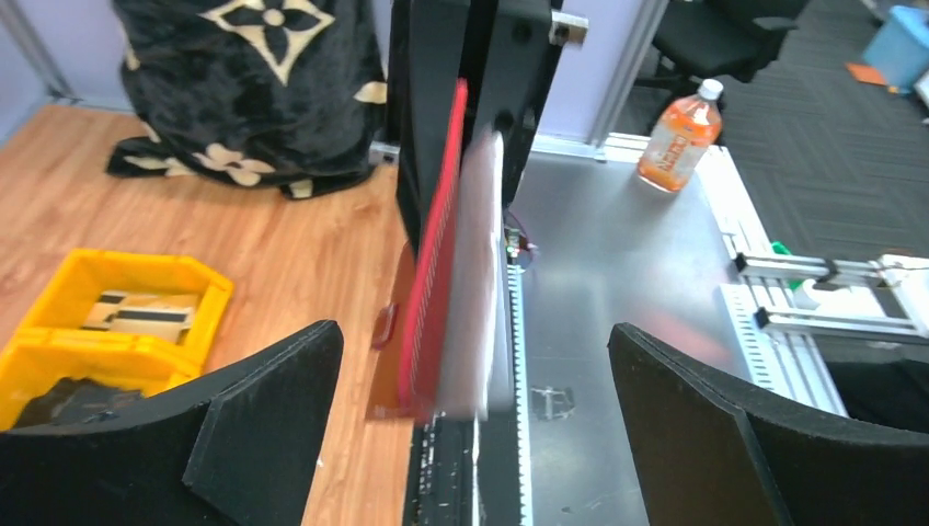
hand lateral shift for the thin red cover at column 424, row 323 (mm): 12 left
